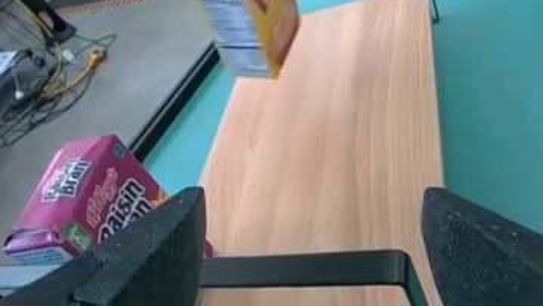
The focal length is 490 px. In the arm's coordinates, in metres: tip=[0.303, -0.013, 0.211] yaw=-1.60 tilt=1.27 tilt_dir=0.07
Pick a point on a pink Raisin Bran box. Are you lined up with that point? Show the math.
Pink Raisin Bran box: pixel (100, 191)
Where the gripper would land, going straight down: below the image
Gap right in the image ≈ -0.129 m
Gap up in the image ≈ 0.107 m
Image right, in the arm's axes = (cos(yaw), sin(yaw)) = (cos(-1.60), sin(-1.60)) = (-0.029, -1.000)
Image up, in the arm's axes = (-sin(yaw), cos(yaw)) = (1.000, -0.029)
Move = gap right · image right + gap up · image up = -0.129 · (-0.029, -1.000) + 0.107 · (1.000, -0.029) = (0.111, 0.126) m
Goal = tip + move = (0.303, -0.013) + (0.111, 0.126) = (0.414, 0.113) m
Length of the move = √(0.111² + 0.126²) = 0.168 m
Lined up (within 0.02 m)? 0.168 ≥ 0.02, so no
